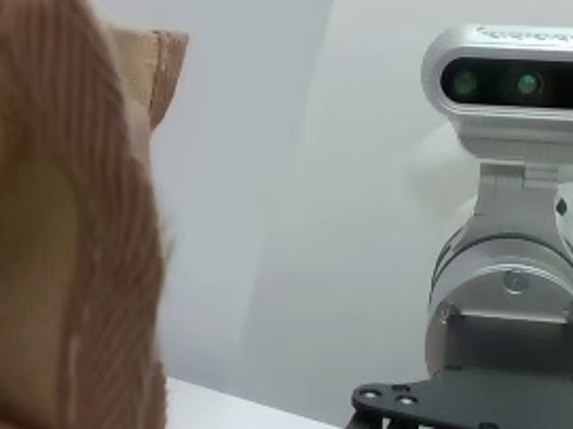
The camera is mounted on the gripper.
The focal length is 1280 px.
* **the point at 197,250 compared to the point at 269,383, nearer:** point at 197,250
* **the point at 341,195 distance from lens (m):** 1.9
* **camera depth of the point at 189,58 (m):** 0.9
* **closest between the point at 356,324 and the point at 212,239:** point at 212,239
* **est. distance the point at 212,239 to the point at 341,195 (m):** 1.1
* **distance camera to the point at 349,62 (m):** 1.9
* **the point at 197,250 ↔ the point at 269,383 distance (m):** 1.1
